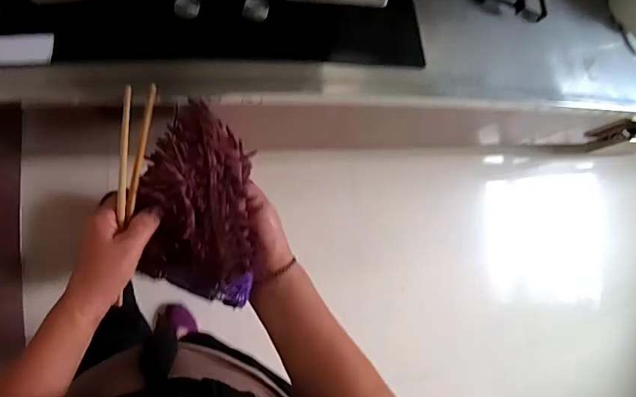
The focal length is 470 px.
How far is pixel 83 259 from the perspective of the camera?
0.383m

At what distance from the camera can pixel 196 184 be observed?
425 millimetres

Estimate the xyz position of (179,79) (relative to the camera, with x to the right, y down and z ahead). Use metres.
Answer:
(-0.207, -0.181, 0.662)

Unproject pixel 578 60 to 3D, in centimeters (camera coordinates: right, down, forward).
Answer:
(65.0, -29.8, 95.3)

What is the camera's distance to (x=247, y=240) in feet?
1.462

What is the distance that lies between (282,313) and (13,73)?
521 millimetres

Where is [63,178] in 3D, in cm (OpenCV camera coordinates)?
(-69.5, -4.7, 113.9)

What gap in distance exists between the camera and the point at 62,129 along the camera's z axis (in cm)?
112.7

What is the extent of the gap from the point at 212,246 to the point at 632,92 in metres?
1.237

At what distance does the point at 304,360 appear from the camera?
0.447 meters

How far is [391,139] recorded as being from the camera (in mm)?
1637

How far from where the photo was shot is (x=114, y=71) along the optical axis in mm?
620

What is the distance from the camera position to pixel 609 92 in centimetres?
100.9

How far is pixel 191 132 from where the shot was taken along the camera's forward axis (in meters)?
0.417
